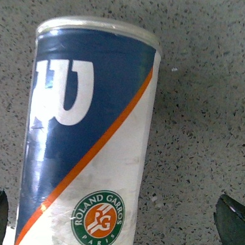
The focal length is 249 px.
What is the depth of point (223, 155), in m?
0.17
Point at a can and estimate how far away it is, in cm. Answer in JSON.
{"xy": [87, 166], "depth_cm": 11.3}
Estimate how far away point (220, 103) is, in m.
0.17
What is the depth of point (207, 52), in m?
0.17
